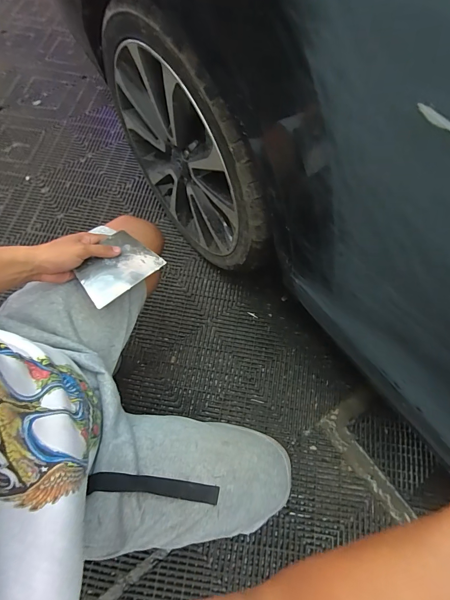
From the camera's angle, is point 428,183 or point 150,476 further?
point 150,476

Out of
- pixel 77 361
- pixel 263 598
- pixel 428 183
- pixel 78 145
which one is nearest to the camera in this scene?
pixel 263 598

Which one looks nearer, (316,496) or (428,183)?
(428,183)

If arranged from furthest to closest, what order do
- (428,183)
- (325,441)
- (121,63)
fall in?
(325,441), (121,63), (428,183)

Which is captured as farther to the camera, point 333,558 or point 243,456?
point 243,456

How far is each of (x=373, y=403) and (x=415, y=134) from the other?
0.799 meters

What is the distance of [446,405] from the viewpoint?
1.508 ft

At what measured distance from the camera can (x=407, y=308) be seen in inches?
16.14

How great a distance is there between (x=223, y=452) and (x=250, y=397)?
36.9 cm

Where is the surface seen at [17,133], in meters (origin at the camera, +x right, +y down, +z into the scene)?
(-0.793, -0.632, 1.288)

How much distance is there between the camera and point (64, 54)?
1.534 meters

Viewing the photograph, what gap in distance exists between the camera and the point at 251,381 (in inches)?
35.92

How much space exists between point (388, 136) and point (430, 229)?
0.318ft

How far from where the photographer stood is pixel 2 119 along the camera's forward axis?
1.318 metres

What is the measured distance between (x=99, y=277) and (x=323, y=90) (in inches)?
16.61

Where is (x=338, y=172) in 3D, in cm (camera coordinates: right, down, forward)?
(12.6, -14.1, 36.2)

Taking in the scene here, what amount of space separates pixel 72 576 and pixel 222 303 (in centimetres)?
82.1

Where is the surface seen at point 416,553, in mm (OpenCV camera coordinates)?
(150, 200, 247)

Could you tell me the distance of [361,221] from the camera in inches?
14.86

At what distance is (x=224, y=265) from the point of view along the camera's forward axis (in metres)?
0.923

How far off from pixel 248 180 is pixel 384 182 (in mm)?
308

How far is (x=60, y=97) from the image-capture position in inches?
54.05

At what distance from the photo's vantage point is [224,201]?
0.718m
